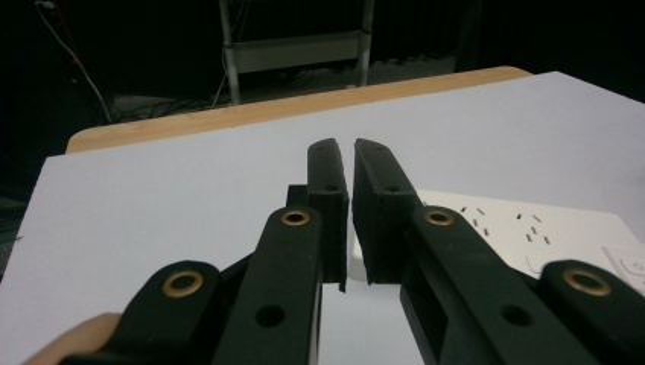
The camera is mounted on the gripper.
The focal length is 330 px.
[request] Out of point x=297, y=149 and point x=76, y=274, which is closer in?
[reply] point x=76, y=274
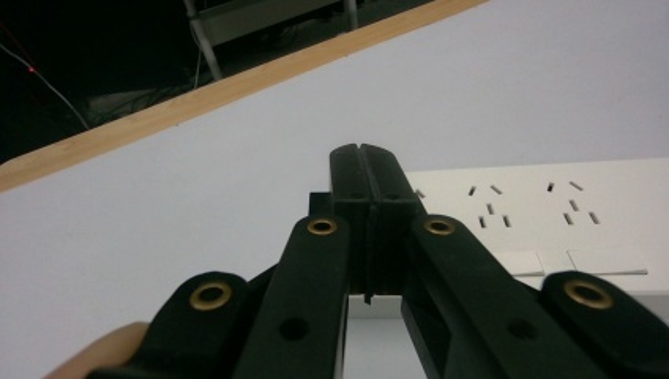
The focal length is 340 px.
[request] Out of point x=565, y=209 and point x=175, y=84, which is closer in?
[reply] point x=565, y=209
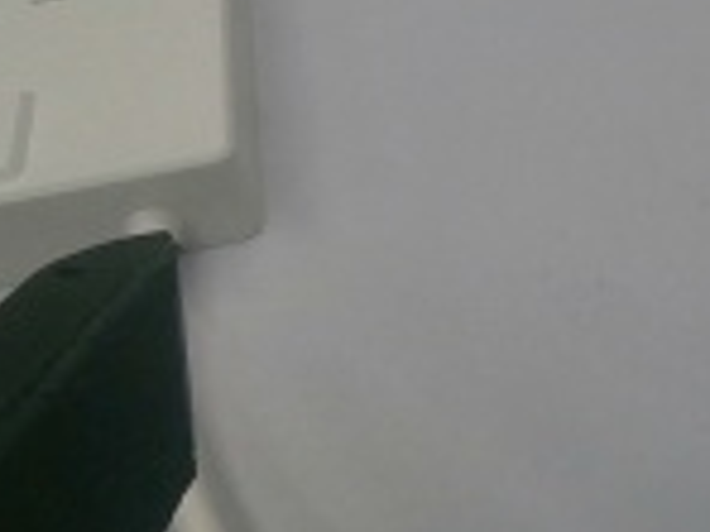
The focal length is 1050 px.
[request] Out of point x=462, y=419 and point x=79, y=428, which is closer in?
[reply] point x=79, y=428
